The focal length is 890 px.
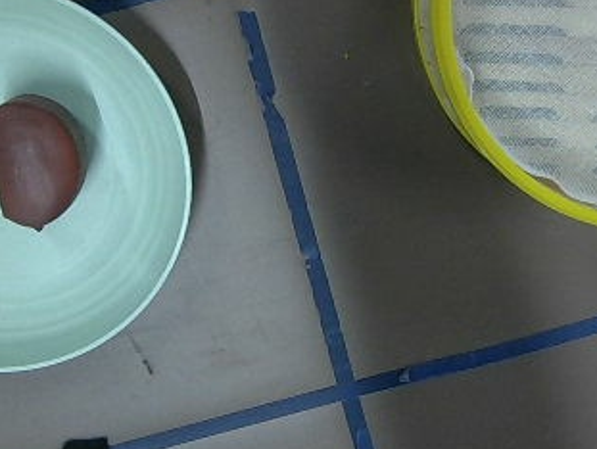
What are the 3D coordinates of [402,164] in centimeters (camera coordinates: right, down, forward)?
(5.5, -3.2, 47.2)

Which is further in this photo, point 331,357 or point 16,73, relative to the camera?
point 331,357

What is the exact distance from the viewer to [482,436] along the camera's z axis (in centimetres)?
52.0

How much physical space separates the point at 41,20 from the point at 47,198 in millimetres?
88

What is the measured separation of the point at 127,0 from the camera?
443 millimetres

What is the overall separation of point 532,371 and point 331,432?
11.9 centimetres

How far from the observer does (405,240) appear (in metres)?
0.485

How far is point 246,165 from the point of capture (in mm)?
470

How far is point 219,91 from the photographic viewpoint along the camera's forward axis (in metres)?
0.458

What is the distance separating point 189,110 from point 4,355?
0.525 feet

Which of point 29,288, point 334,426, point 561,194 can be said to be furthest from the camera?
point 334,426

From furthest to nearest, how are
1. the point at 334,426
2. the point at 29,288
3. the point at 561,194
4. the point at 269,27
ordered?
the point at 334,426 → the point at 29,288 → the point at 269,27 → the point at 561,194

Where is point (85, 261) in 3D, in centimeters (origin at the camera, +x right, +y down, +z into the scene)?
(-11.3, 1.9, 47.6)

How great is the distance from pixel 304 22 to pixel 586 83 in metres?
0.144

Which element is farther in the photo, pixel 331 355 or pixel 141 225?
pixel 331 355

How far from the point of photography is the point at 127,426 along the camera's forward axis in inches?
20.09

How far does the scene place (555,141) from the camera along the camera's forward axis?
1.445 ft

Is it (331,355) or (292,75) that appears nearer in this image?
(292,75)

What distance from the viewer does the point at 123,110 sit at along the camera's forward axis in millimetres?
450

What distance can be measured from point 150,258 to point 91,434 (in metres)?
0.116

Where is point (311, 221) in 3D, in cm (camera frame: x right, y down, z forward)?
(0.7, -0.2, 48.0)

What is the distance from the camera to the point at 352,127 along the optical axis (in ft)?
1.528

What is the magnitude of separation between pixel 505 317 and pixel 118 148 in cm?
23.0
